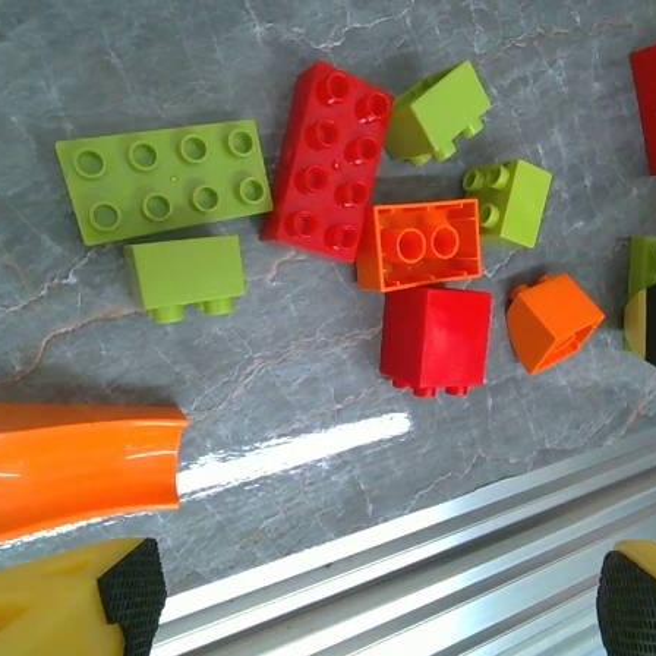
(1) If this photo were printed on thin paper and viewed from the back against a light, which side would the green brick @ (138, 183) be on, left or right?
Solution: right
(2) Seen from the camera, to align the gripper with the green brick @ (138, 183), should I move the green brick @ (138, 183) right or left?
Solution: right
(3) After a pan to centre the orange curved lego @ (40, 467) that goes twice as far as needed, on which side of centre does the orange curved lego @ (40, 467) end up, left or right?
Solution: right
